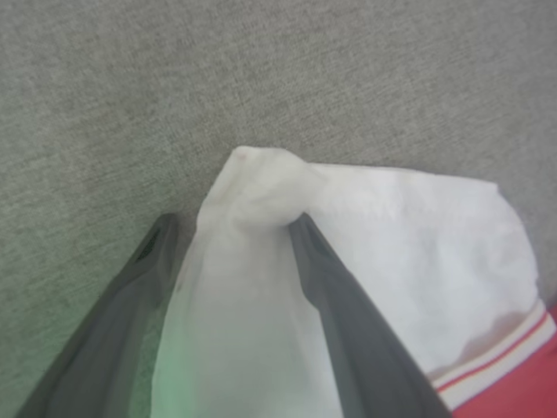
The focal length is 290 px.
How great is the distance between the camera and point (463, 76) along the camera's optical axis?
0.108m

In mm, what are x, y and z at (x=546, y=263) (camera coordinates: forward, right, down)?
(128, 113, 23)

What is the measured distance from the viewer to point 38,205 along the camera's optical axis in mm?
75

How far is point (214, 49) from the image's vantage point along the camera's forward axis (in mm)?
85

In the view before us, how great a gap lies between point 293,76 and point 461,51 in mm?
66

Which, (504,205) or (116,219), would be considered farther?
(504,205)

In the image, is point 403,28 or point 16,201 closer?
point 16,201

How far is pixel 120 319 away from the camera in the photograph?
6.2cm

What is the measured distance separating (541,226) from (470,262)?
4.1 centimetres

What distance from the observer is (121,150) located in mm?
80

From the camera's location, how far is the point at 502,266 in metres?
0.116

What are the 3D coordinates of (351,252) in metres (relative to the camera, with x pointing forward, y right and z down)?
(0.105, 0.026, 0.015)

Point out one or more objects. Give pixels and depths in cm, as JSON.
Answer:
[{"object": "white sleeve", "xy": [400, 231], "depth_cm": 10.7}]

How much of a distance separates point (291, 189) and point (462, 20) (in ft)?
0.299

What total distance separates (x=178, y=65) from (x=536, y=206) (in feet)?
0.484

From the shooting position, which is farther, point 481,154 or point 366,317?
point 481,154

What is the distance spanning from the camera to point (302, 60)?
9.2cm

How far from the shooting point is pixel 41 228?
75mm
